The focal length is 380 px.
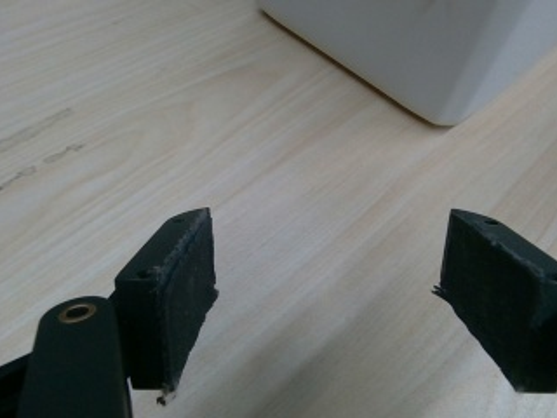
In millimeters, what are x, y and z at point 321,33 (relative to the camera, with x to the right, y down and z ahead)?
(24, -97, 209)

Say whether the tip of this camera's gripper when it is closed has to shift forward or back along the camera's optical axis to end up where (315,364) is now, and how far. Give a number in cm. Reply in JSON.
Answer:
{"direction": "forward", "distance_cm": 2.2}

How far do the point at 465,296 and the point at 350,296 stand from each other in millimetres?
61

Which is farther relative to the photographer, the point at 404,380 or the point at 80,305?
the point at 404,380

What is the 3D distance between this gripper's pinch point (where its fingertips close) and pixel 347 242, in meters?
0.050

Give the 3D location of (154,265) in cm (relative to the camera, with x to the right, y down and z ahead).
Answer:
(-2.4, 1.1, 7.3)

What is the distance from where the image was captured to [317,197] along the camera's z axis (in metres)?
0.172

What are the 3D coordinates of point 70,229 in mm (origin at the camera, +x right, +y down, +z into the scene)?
(-89, 9, 165)

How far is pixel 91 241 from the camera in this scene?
162mm

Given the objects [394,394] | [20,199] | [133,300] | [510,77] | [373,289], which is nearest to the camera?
[133,300]

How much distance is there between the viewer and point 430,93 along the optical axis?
18.1cm

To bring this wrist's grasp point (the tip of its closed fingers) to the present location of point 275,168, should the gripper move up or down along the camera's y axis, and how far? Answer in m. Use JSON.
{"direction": "up", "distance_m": 0.027}

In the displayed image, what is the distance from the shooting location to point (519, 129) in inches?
7.62

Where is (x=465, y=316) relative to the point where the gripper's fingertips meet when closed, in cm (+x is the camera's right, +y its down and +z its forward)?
(3.1, 1.9, -2.2)

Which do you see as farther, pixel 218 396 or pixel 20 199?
pixel 20 199

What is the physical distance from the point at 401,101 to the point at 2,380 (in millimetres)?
193

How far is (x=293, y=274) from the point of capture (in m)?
0.153

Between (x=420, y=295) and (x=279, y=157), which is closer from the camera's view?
(x=420, y=295)

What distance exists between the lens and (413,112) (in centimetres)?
20.0

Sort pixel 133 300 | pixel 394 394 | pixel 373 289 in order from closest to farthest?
pixel 133 300 → pixel 394 394 → pixel 373 289

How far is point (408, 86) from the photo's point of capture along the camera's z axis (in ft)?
0.616

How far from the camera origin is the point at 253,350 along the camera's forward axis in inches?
5.40

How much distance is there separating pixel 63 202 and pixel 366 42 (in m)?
0.163

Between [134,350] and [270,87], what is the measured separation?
0.169 metres

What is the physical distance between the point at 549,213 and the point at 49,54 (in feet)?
0.923

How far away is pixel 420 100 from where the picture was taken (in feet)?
0.616

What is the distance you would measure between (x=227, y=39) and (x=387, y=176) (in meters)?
0.135
